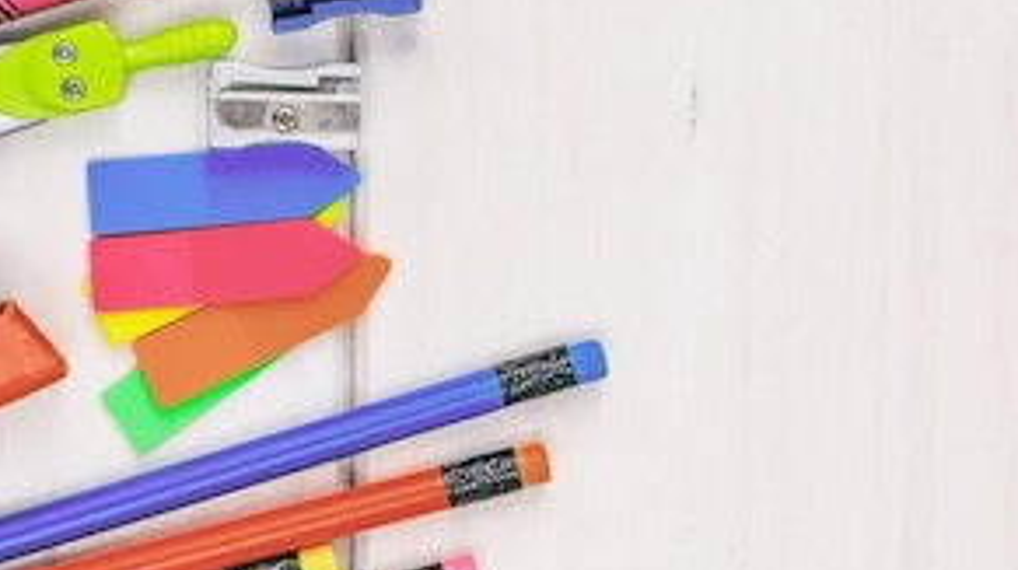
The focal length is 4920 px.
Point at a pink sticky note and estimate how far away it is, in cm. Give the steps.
Pixel: (215, 264)
Edges: (89, 274), (358, 253)
Size in pixels = √((358 − 89)² + (274 − 253)²) = 270 px
Real size ≈ 4.4 cm
Depth = focal length × real size / size in pixels = 4920 × 4.4 / 270 = 80.2 cm
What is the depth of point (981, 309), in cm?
80.8
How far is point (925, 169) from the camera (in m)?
0.81
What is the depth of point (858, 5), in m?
0.81
